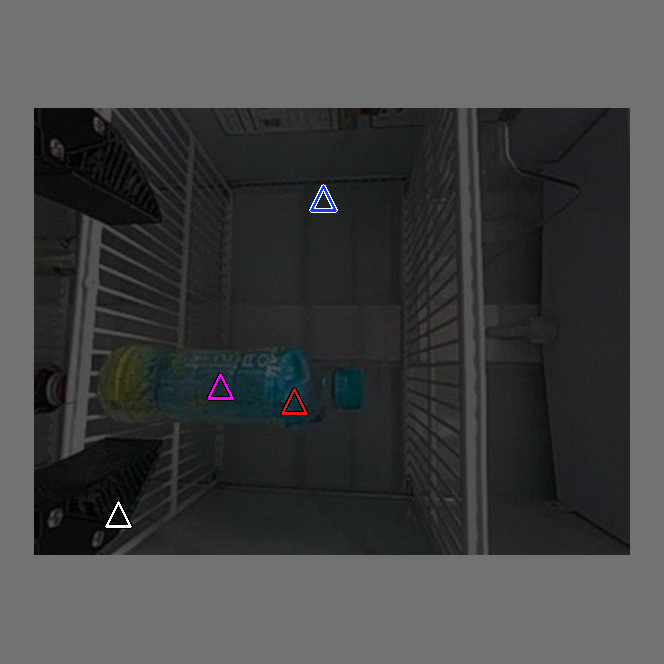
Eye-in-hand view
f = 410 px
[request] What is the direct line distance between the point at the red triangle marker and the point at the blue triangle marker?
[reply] 44.0 centimetres
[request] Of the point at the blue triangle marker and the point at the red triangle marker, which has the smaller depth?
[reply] The point at the red triangle marker
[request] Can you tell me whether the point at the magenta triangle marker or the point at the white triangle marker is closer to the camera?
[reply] The point at the white triangle marker
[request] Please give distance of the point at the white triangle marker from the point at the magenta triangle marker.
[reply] 16.1 centimetres
